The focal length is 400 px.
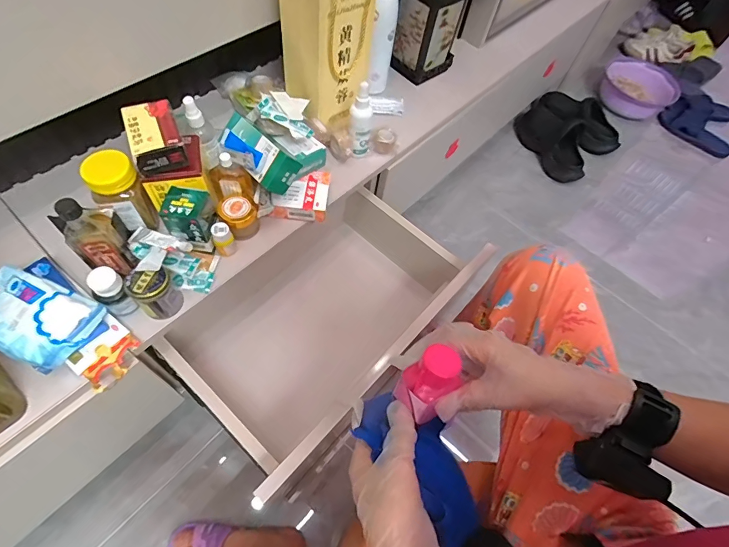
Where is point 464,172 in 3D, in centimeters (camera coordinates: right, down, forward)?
(31.1, -31.3, 123.4)

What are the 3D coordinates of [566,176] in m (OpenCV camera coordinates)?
(0.602, -0.289, 1.186)

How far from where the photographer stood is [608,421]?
0.334m

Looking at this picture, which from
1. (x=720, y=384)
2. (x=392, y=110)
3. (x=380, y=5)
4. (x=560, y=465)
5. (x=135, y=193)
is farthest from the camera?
(x=720, y=384)

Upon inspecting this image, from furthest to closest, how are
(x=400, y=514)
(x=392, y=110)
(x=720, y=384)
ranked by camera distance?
(x=720, y=384)
(x=392, y=110)
(x=400, y=514)

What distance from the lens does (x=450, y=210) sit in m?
1.141

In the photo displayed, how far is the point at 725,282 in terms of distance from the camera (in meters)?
1.109

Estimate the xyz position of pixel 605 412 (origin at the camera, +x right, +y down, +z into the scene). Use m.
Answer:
(0.202, 0.117, 0.333)

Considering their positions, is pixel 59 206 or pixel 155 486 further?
pixel 155 486

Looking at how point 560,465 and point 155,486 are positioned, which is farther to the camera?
point 155,486

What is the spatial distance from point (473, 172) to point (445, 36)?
50.7 cm

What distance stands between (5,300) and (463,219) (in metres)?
0.982

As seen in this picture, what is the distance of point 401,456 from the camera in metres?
0.326

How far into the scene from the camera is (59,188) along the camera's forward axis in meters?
0.625

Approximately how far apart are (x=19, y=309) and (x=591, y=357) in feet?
2.179

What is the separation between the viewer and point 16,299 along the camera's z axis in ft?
1.535

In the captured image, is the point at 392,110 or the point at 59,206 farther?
the point at 392,110

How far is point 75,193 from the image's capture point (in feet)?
2.047

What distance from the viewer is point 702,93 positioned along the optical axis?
1401 mm

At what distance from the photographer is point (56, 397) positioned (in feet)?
1.598

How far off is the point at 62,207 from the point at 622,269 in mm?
1196

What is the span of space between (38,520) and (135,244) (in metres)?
0.538

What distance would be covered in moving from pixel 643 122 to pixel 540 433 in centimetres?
138.6
